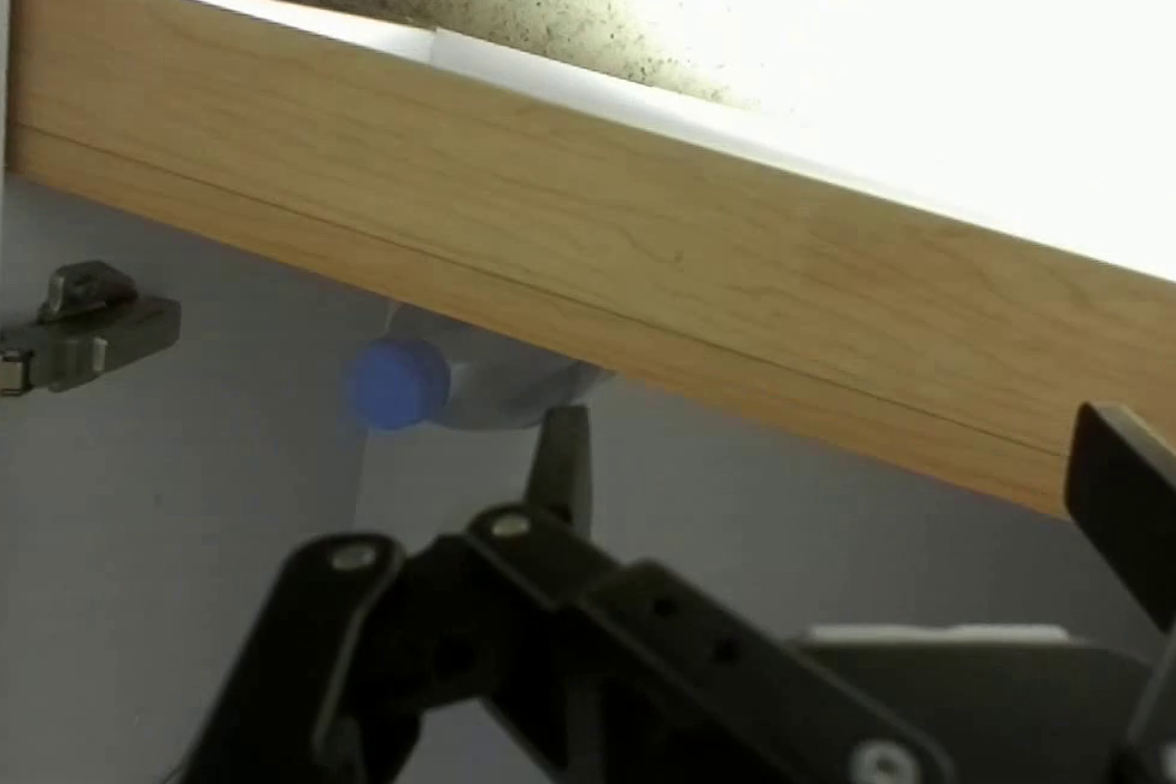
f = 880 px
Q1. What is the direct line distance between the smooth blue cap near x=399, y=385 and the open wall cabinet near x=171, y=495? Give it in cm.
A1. ~20.2 cm.

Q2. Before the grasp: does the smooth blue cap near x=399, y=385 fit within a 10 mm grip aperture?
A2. Nope.

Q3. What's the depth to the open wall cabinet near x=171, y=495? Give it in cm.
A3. ~42.1 cm.

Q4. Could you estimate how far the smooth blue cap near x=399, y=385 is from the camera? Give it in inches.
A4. ~11.6 in.

